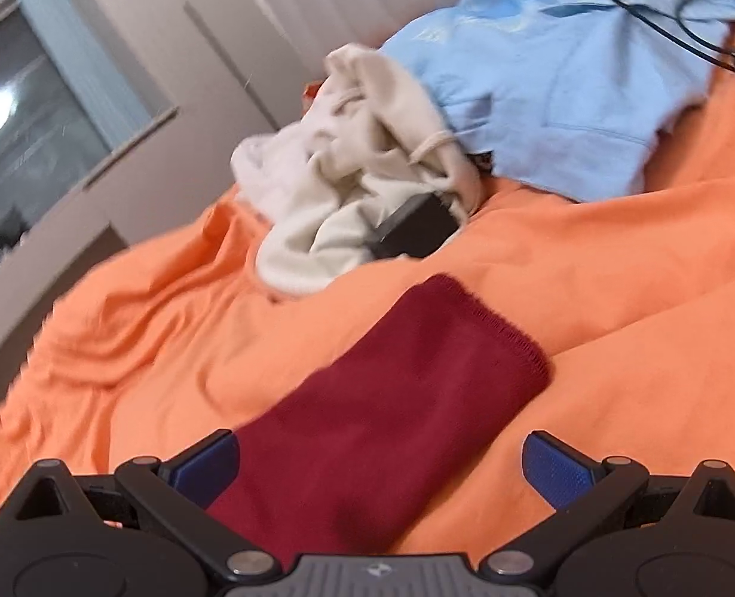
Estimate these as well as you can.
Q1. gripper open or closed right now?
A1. The gripper is open, with a wide gap between its fingers.

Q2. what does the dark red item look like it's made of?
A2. soft knit fabric

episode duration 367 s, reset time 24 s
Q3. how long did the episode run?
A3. The episode ran for 367 s.

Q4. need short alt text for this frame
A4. Clothes strewn on an orange bedsheet

Q5. Find the distance between the spot at pixel (377, 421) and the camera. Reply in plain English.
A5. The camera's distance to the spot at pixel (377, 421) comes out to 16.2 cm.

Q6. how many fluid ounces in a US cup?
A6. 8 fluid ounces

